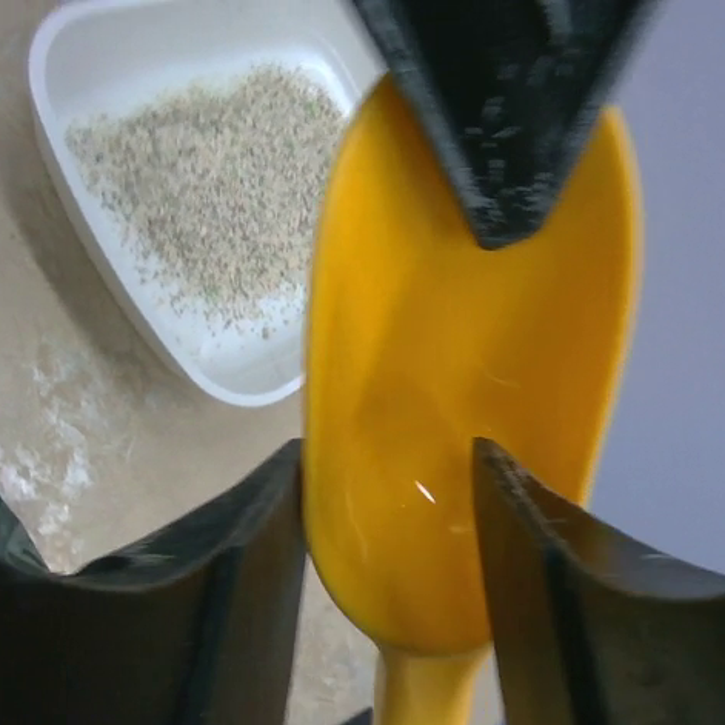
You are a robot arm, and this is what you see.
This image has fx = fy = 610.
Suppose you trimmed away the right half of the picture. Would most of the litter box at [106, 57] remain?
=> yes
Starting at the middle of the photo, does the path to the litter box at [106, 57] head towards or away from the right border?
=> away from
